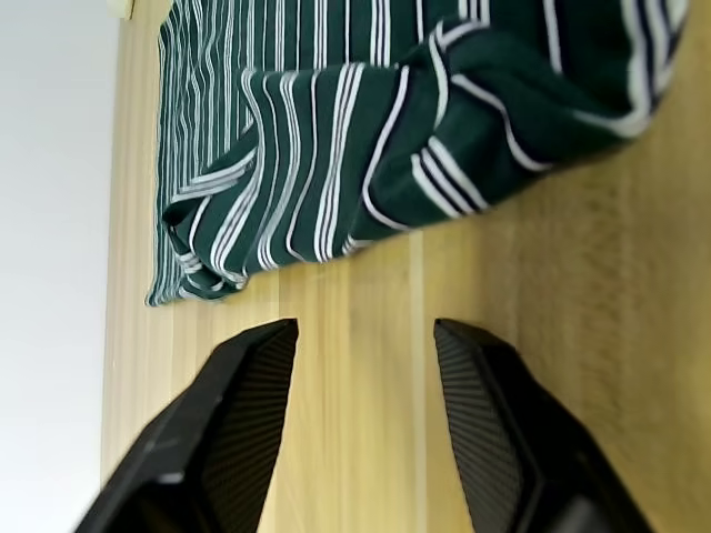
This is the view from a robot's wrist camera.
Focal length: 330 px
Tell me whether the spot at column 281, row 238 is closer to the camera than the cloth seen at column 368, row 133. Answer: no
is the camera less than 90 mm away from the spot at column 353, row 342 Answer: no
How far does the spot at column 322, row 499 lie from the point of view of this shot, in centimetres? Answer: 14.6 cm
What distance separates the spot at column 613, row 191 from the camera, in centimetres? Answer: 7.5 cm
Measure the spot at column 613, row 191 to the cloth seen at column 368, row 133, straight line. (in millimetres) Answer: 72 mm
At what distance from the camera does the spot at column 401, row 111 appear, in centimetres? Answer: 10.6 cm
